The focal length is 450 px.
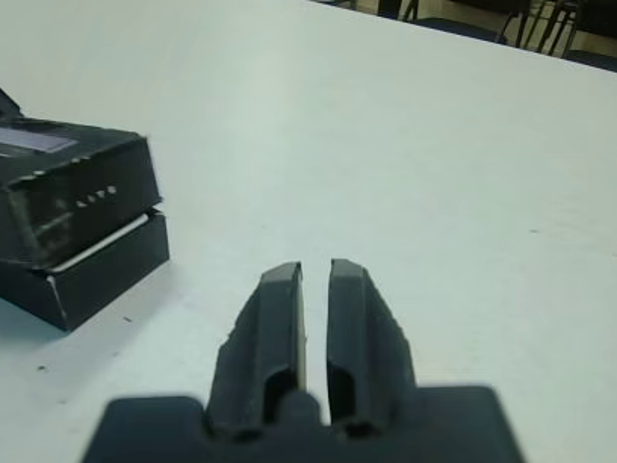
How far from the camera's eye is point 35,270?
13.1 cm

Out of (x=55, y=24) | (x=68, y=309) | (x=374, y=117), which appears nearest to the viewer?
(x=68, y=309)

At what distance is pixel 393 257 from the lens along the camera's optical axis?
193 mm

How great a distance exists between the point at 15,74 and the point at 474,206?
31.6 centimetres

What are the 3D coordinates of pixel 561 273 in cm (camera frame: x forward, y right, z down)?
(19.6, 11.2, 1.8)

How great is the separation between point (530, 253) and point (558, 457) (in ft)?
0.34

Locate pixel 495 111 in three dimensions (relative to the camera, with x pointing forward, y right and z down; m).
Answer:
(0.362, 0.145, -0.093)

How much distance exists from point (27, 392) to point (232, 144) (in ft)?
0.59

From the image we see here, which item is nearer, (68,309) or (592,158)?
(68,309)

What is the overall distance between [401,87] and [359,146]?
13.1cm

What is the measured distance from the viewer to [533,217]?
0.767ft

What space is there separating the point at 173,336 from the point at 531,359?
0.12m

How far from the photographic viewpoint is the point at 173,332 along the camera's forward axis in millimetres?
146

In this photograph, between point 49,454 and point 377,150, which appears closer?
point 49,454

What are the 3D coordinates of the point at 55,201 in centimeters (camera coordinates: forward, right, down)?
(12.9, -7.1, -0.8)

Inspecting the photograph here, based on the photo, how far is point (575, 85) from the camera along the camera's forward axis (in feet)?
1.45

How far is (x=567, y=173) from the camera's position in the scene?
28.3 cm

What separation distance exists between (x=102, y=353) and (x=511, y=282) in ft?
0.52

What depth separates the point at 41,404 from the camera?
0.392 ft

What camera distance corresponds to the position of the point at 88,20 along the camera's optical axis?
45.7 cm

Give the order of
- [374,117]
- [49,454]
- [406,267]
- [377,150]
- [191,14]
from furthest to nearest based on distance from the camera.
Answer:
[191,14], [374,117], [377,150], [406,267], [49,454]

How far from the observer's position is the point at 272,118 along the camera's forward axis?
308 mm

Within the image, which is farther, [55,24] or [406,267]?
[55,24]
